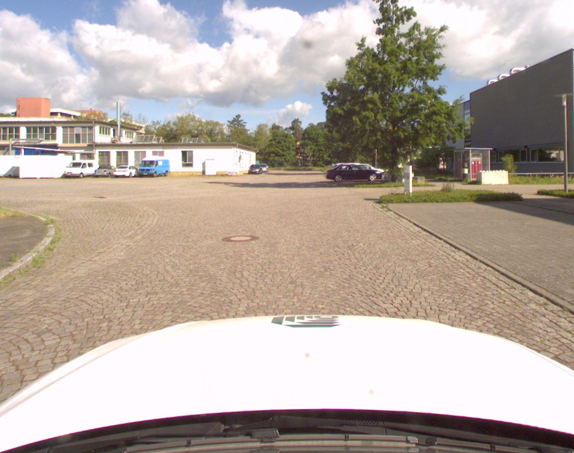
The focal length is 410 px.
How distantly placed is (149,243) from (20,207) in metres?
11.0

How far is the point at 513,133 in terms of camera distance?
110ft

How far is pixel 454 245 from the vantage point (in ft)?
24.7

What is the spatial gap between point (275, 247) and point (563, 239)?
5.44 metres

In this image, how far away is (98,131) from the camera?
54747mm

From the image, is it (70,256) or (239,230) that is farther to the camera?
(239,230)

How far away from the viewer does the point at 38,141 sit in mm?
54888

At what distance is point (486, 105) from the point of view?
125 feet

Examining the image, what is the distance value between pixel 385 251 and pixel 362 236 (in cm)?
166

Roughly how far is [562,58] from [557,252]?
87.7 ft

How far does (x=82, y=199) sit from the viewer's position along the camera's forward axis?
21.1 meters

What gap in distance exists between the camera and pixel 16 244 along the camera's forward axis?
811 cm

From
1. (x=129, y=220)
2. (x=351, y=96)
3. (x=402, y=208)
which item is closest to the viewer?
(x=129, y=220)

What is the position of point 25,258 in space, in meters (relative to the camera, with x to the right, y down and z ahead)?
(-4.29, 0.48, 7.04)

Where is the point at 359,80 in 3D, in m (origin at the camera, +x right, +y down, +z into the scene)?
(4.51, -9.01, 24.41)

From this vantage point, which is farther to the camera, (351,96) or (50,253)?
(351,96)

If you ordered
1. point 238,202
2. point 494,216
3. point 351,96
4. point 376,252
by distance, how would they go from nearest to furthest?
point 376,252 → point 494,216 → point 238,202 → point 351,96

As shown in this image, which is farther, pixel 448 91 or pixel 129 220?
pixel 448 91

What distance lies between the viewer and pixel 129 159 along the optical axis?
5426cm

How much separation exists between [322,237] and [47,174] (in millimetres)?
48718

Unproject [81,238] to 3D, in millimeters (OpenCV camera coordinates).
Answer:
(-4498, 216, 9264)

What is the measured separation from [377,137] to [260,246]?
17.7 meters

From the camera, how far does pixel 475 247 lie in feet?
23.8
